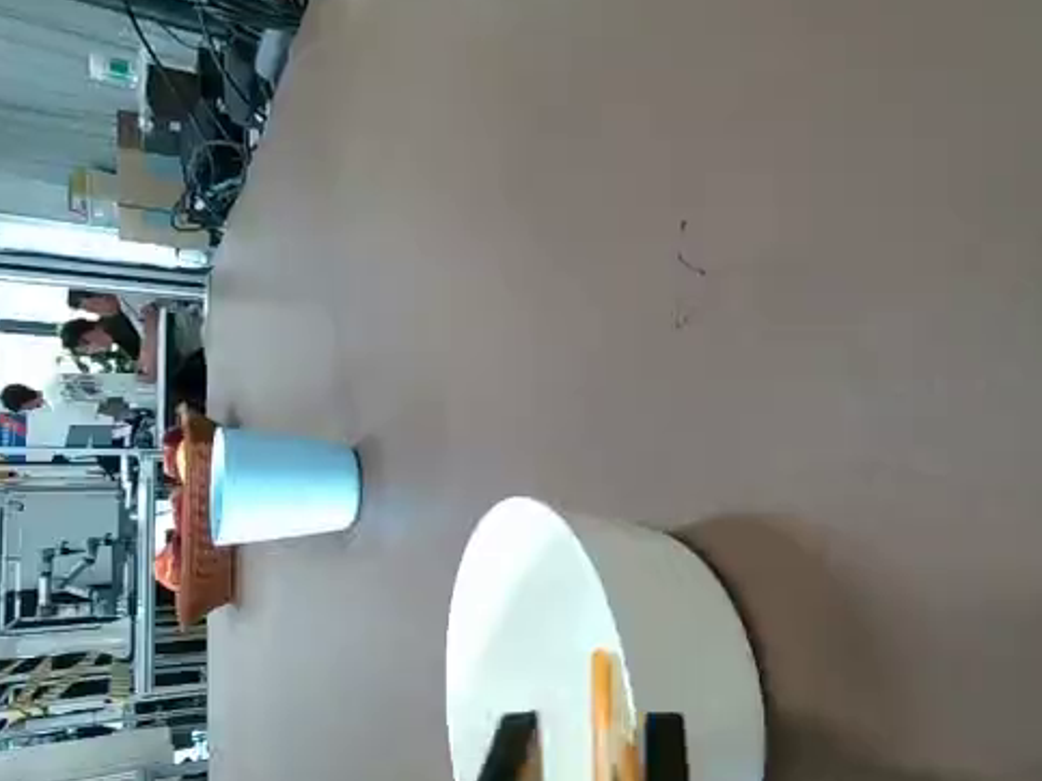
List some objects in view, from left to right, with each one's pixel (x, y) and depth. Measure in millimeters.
brown wicker basket: [208, 572]; 1105 mm
light blue cup: [266, 486]; 510 mm

